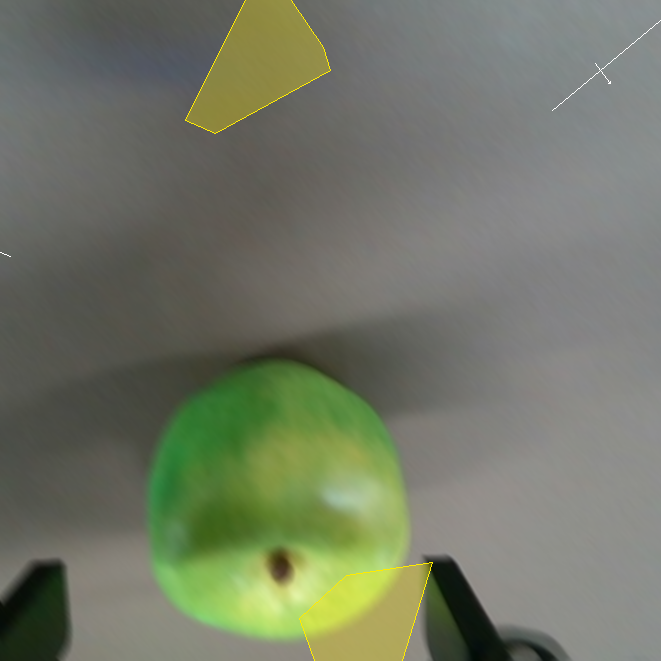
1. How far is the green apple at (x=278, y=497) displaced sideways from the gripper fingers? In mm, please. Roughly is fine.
9 mm to the right.
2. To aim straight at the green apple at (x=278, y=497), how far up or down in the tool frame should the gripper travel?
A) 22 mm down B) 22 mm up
B) 22 mm up
